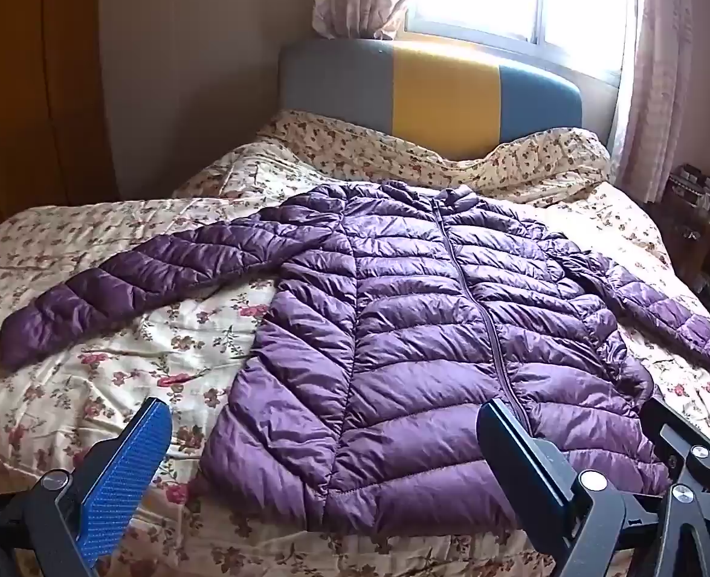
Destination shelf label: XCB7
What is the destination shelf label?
The destination shelf label is XCB7.
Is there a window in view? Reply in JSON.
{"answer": "yes"}
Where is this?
On a bed in a bedroom
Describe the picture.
A purple quilted jacket lies spread out on a bed with floral bedding, with robot grippers in the foreground.
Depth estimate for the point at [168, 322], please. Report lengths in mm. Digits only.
369
